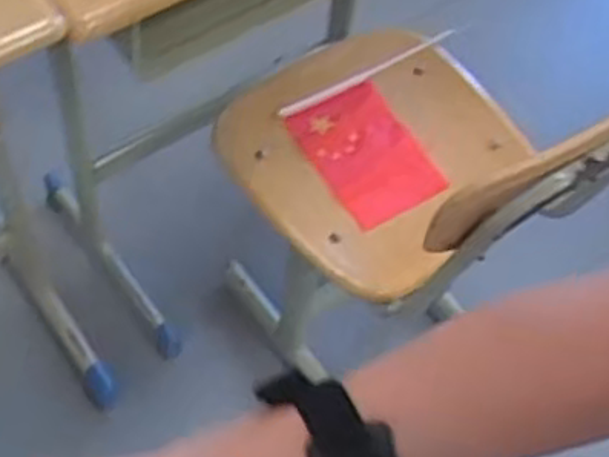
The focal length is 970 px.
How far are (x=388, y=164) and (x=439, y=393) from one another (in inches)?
34.71

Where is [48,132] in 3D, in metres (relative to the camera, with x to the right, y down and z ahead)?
(-0.413, -0.154, 1.530)

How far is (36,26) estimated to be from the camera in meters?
0.864

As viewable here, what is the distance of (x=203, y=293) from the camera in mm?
1571

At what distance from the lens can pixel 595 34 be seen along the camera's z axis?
6.882ft

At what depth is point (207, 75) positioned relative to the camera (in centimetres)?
179.6

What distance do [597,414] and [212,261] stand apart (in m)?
1.197

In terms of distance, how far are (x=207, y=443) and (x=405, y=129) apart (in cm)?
94.1

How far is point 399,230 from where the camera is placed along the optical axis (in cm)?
117.8

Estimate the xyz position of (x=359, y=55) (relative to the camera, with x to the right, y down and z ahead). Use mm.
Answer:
(72, -237, 1348)

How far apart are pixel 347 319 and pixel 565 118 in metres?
0.806

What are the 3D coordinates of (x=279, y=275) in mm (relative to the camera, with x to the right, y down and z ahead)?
(-43, 75, 1550)

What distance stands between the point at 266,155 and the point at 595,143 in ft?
1.581

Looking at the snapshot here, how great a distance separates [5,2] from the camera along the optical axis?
0.901 metres

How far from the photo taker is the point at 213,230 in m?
1.544

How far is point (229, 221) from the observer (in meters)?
1.540

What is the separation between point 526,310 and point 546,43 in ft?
5.804

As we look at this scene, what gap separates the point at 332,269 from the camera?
46.29 inches
